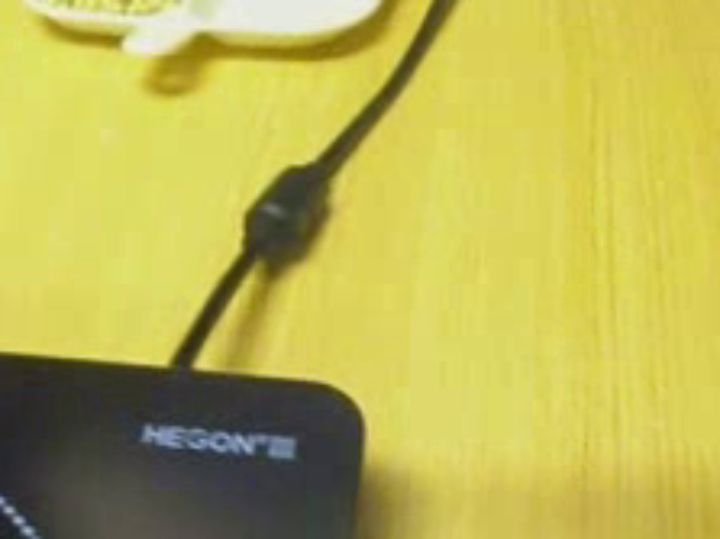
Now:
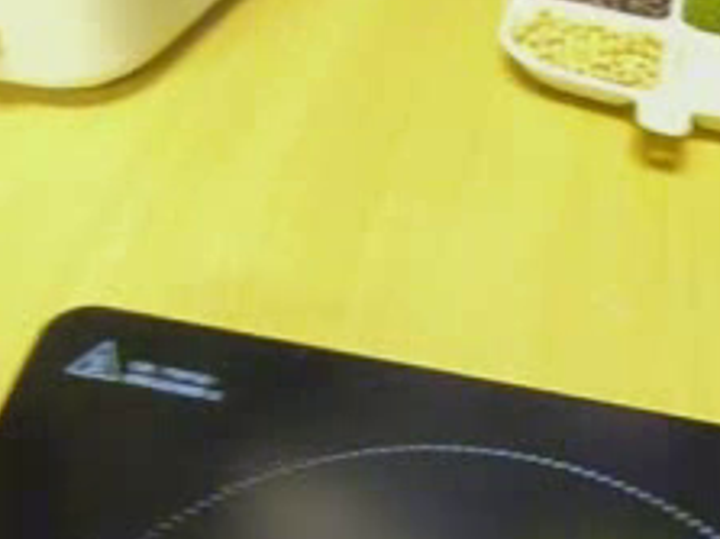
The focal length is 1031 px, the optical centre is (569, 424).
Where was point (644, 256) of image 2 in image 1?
[113, 188]
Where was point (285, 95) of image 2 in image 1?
out of view
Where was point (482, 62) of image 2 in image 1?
[15, 17]
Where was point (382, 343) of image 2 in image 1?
out of view
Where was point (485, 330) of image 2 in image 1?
out of view
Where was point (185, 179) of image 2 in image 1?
out of view
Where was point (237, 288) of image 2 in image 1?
out of view
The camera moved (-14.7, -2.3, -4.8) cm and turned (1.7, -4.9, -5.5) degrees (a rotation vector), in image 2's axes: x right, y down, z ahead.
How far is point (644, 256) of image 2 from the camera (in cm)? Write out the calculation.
Same point in image 1: (113, 188)
Lens distortion: too large to triangulate
Depth by eye ~ 38.3 cm
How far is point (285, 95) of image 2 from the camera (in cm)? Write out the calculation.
Same point in image 1: out of view, so can't triangulate
Depth by eye ~ 40.5 cm
